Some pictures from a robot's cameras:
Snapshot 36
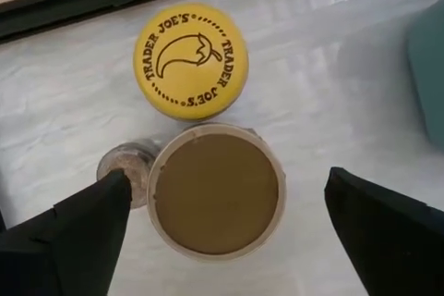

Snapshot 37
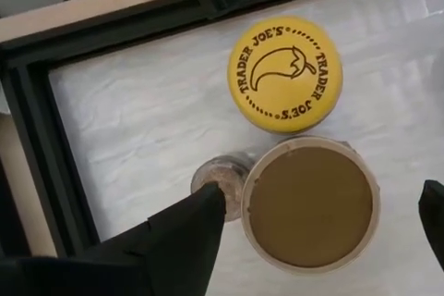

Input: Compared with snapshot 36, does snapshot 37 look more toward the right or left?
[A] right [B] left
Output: [B]
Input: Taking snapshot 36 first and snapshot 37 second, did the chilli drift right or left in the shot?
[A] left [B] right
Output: [B]
